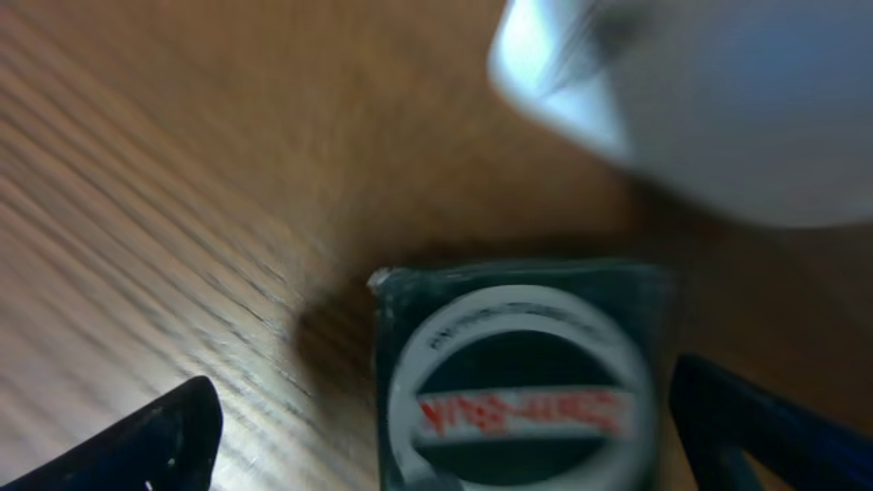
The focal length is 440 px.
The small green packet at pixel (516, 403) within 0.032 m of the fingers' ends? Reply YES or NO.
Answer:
YES
